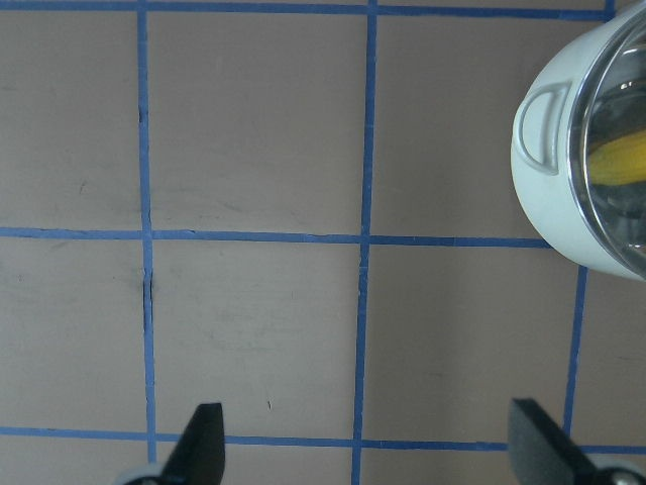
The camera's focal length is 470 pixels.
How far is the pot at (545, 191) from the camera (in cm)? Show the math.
Real size: about 20.7 cm
Edges: (578, 37), (578, 263)
Size in pixels = 263 - 37 = 226 px
Depth = focal length * real size / size in pixels = 470 * 20.7 / 226 = 43.0 cm
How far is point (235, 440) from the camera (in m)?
0.544
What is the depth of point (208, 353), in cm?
53.1
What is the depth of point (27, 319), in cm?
53.0
